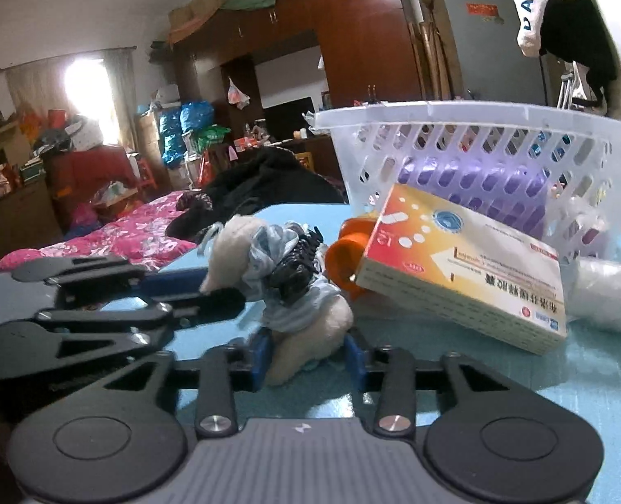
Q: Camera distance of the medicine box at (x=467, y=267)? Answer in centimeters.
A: 14.2 centimeters
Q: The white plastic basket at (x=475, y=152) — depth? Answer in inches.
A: 6.9 inches
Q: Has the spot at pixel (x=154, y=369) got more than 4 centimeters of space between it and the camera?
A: Yes
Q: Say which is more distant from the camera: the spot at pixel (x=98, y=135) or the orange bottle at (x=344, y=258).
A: The spot at pixel (x=98, y=135)
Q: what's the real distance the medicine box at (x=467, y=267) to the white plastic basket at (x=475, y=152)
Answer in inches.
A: 3.4 inches
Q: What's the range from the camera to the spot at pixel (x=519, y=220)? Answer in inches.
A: 7.0 inches
